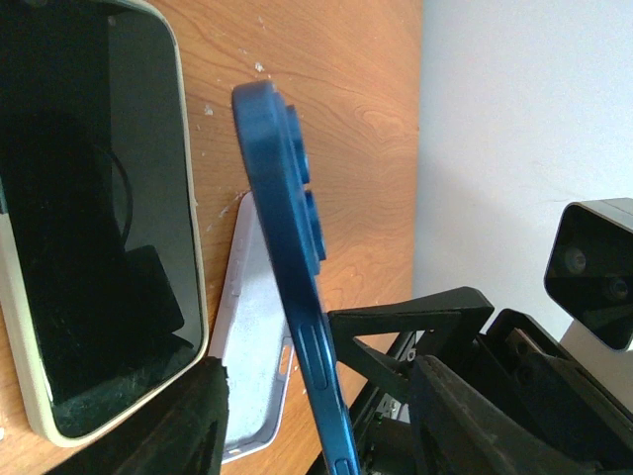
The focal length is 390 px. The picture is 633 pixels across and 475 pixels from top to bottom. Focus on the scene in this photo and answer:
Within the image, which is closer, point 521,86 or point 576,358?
point 576,358

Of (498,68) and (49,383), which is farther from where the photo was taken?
(498,68)

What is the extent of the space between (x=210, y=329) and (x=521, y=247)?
61.2cm

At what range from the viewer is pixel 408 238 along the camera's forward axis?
655mm

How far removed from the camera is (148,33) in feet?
0.470

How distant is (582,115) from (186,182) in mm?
665

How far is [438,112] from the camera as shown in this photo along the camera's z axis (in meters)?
0.683

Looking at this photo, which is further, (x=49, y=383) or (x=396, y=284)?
(x=396, y=284)

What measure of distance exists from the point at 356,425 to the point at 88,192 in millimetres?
411

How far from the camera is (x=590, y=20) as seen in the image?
1.905ft

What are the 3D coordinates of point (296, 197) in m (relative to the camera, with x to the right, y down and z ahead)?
(-0.003, -0.008, 0.074)

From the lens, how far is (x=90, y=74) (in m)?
0.124

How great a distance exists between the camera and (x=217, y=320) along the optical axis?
0.210 meters

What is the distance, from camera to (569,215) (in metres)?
0.140

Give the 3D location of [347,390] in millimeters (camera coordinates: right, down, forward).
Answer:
(37, 164, 419)

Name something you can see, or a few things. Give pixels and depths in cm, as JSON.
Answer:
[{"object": "cream-edged phone", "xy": [89, 219], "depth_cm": 12.8}]

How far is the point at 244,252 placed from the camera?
0.712 ft

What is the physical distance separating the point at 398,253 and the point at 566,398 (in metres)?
0.461
